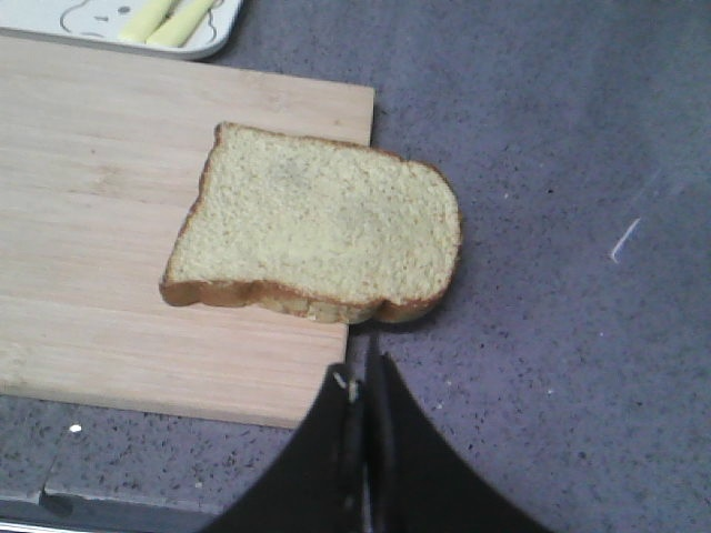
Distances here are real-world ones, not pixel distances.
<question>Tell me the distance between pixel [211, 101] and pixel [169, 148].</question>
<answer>Around 4.9 centimeters.</answer>
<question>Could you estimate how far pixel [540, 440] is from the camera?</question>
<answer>Around 25.9 centimeters.</answer>
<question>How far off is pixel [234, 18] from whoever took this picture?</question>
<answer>Around 42.4 centimeters.</answer>
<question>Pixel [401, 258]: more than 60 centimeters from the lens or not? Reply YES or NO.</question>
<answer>NO.</answer>
